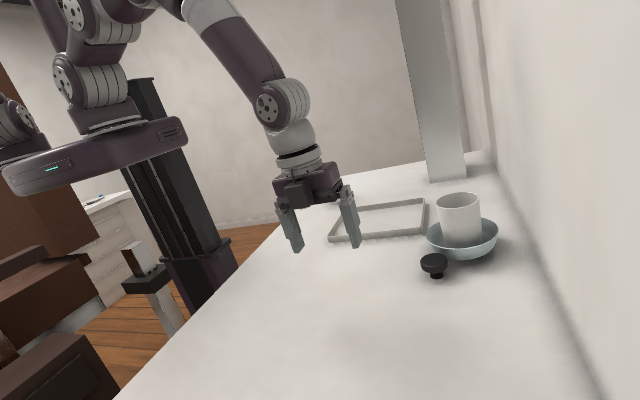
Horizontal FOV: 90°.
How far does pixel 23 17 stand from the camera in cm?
333.7

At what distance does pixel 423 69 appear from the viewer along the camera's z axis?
89.8 cm

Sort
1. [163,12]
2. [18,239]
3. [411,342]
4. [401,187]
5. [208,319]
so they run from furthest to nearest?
[163,12] > [18,239] > [401,187] > [208,319] > [411,342]

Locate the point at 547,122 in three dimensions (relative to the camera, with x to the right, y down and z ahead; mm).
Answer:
(260, -89, 365)

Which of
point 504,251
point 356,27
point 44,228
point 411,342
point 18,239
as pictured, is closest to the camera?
point 411,342

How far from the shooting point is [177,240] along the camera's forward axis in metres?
1.011

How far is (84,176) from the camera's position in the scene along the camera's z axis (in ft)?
2.200

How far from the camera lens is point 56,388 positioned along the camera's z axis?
0.912m

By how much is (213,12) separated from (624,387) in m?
0.580

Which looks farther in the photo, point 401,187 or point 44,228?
point 44,228

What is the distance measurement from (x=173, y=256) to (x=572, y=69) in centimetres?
108.7

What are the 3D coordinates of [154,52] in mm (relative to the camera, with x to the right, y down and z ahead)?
(-1811, -1614, 3486)

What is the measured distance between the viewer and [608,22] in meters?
0.199

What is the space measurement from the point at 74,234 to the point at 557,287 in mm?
1642

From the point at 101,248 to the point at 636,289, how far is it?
361.6 cm

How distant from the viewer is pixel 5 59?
10.335ft

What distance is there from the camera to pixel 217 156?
12.327 ft

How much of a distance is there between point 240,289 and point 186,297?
0.479 meters

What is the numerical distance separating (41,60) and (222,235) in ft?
8.829

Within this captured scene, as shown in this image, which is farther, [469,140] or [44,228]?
[469,140]

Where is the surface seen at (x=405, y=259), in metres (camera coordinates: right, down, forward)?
(0.178, 0.124, 0.662)

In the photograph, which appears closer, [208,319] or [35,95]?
[208,319]

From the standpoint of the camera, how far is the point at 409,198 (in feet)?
3.139
